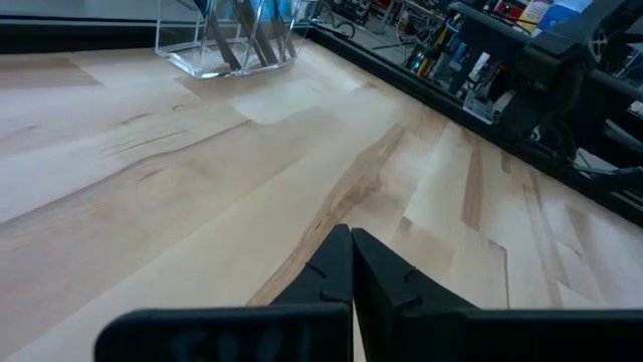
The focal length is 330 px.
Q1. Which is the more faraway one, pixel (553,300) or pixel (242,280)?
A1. pixel (553,300)

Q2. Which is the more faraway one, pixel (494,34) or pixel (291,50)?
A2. pixel (494,34)

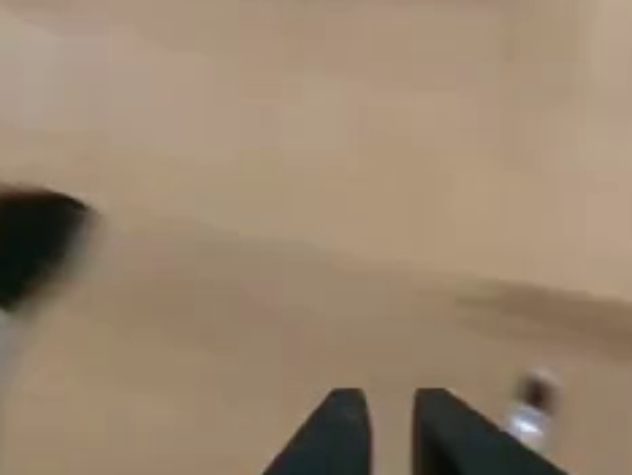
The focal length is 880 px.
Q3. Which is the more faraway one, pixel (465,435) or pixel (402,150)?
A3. pixel (402,150)

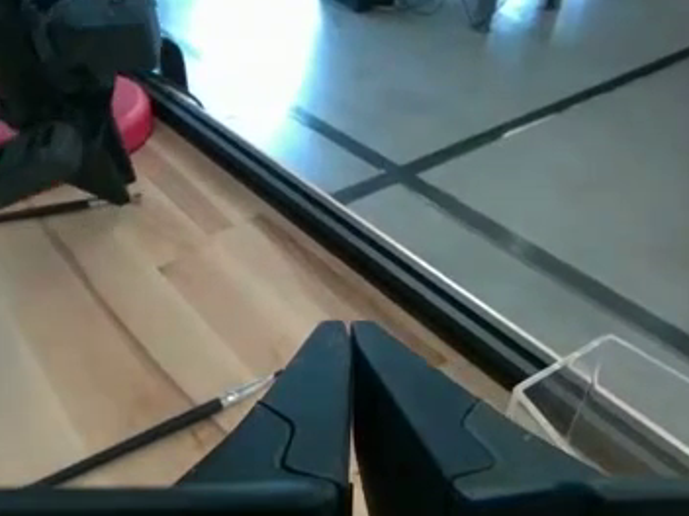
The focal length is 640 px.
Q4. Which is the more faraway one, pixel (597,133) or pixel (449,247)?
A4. pixel (597,133)

